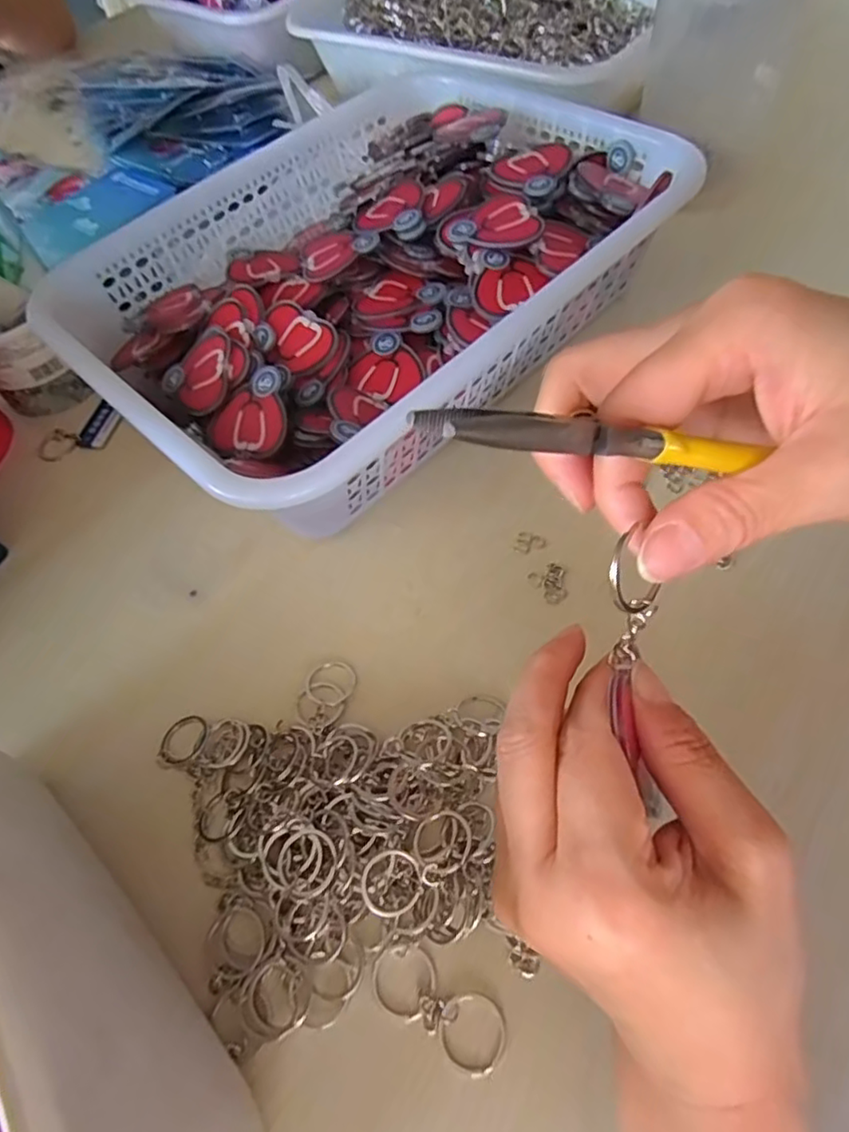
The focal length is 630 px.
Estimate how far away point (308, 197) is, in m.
0.363
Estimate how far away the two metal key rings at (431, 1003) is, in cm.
23.3
